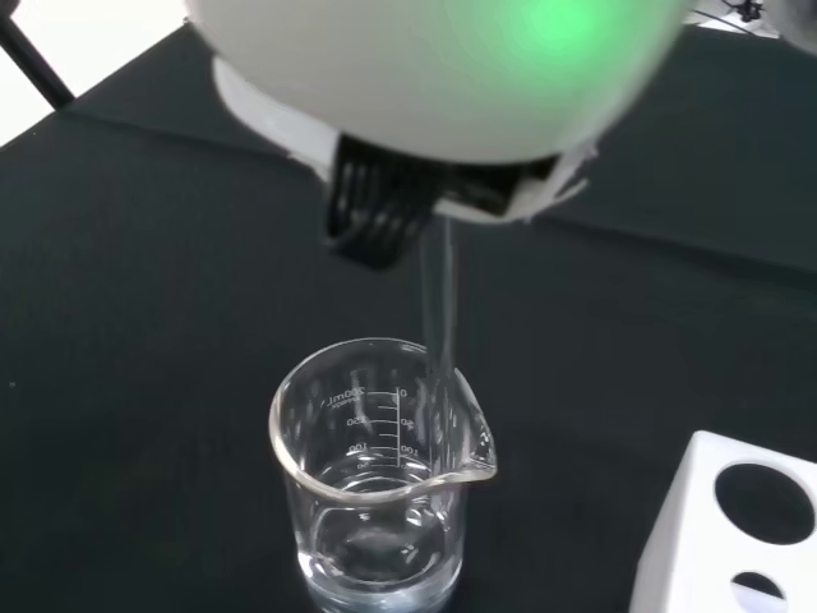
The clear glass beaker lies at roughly 31.0 centimeters from the camera.
